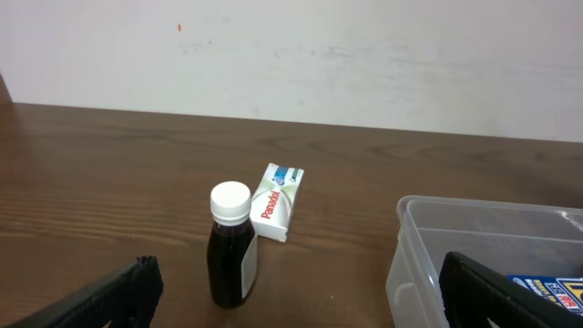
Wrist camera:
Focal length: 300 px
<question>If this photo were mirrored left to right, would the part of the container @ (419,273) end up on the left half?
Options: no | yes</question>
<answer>yes</answer>
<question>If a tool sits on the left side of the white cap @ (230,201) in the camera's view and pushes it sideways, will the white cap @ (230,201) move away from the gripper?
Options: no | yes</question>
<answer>no</answer>
